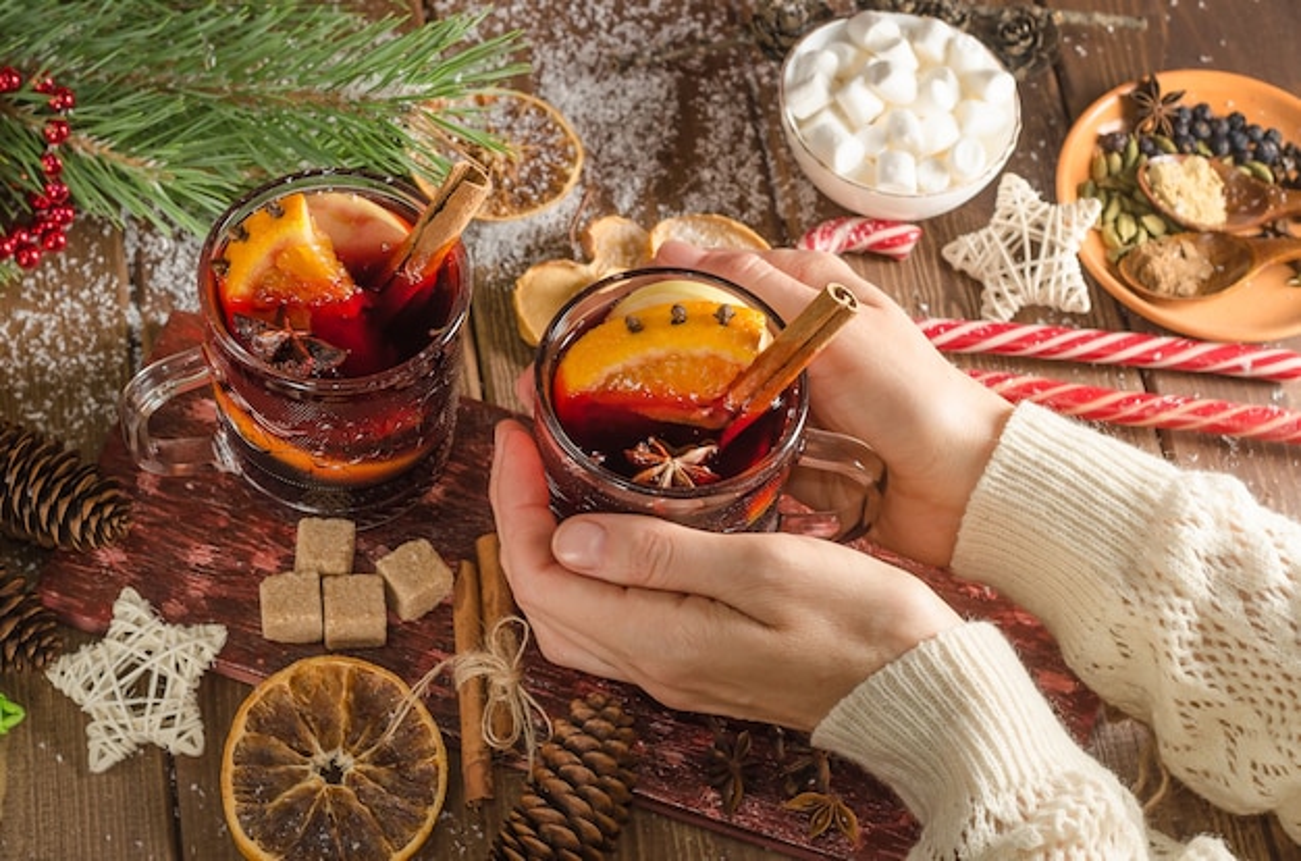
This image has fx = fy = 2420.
The maximum extent of the cinnamon stick seen at (472, 687) is roughly 78 mm.
Checking the white bowl of marshmallows seen at (898, 113) against the glass mug of mulled wine seen at (319, 350), the one with less depth is the glass mug of mulled wine.
The white bowl of marshmallows seen at (898, 113) has a width of 89 mm.
